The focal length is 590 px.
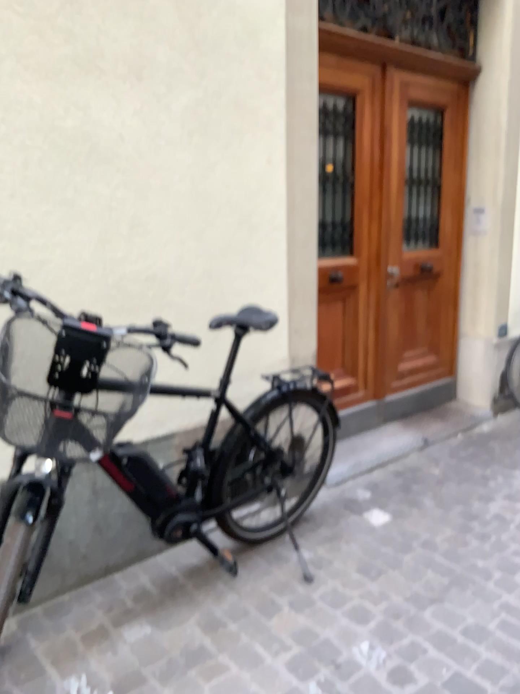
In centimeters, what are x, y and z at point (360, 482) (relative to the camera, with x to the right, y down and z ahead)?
(51, 71, 301)

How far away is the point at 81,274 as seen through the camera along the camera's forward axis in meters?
2.06

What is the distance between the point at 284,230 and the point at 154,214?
0.66m

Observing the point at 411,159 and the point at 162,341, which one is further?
the point at 411,159

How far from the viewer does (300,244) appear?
271 cm

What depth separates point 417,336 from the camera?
154 inches

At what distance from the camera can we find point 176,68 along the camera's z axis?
7.10 feet

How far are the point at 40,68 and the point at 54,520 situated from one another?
140cm

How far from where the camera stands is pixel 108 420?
1420 mm

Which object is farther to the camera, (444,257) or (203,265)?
(444,257)

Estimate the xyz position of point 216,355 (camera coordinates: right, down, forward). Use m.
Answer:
(-0.19, 0.04, 2.45)

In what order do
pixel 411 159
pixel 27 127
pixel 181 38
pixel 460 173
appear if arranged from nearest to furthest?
pixel 27 127 → pixel 181 38 → pixel 411 159 → pixel 460 173

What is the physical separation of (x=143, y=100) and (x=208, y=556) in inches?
69.5

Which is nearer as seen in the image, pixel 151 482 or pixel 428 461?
pixel 151 482

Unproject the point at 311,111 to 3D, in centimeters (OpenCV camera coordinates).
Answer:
(22, -104, 261)

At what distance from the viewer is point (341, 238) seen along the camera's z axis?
10.9 feet

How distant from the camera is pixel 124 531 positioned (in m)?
2.33

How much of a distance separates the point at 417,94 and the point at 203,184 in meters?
1.88

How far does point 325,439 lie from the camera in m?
2.54

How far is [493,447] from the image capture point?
3430mm

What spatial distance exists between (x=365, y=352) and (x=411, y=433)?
0.58 metres

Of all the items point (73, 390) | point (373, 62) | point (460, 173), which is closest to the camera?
point (73, 390)

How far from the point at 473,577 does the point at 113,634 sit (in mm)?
1341
